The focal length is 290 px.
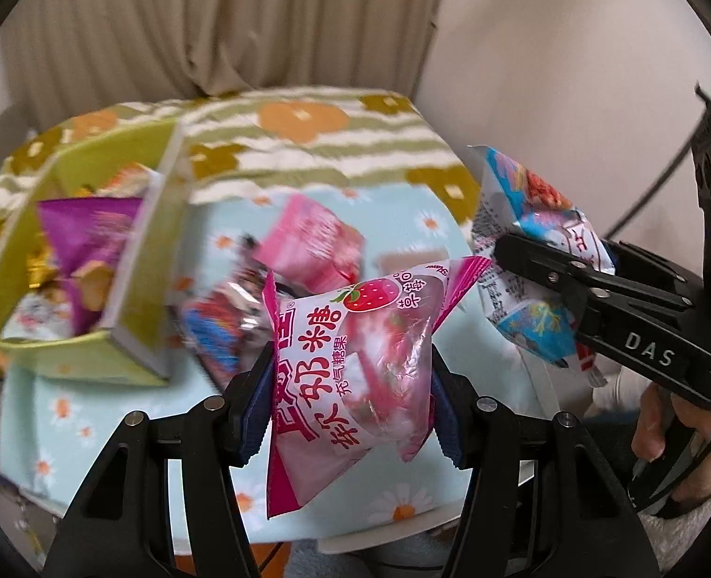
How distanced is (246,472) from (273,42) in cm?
129.7

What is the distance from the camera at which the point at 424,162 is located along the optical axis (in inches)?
29.64

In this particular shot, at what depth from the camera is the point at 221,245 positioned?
1.043ft

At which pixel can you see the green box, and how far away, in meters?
(141, 270), 0.189 meters

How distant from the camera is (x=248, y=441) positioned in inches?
2.77

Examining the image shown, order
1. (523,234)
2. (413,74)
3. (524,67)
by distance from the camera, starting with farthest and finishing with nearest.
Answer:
1. (413,74)
2. (524,67)
3. (523,234)

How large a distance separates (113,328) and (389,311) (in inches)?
6.89

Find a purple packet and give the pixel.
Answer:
(85, 237)

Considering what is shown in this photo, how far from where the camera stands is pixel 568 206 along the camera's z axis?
12.4cm

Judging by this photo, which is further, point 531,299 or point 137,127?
point 137,127

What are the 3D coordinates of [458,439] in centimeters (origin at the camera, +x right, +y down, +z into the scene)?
(2.8, 4.2, 6.8)

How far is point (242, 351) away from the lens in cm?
21.2

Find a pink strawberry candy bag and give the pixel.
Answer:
[351, 363]

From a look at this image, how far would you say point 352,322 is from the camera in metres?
0.103

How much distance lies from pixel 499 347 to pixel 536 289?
180mm

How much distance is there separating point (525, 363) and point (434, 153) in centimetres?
71.0

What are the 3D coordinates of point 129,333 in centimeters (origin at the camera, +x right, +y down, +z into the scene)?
(-16.5, 3.5, 16.2)

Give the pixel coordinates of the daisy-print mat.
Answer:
(118, 410)

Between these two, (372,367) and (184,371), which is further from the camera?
(184,371)

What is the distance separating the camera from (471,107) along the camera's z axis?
2.684 feet

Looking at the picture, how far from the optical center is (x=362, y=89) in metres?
1.031
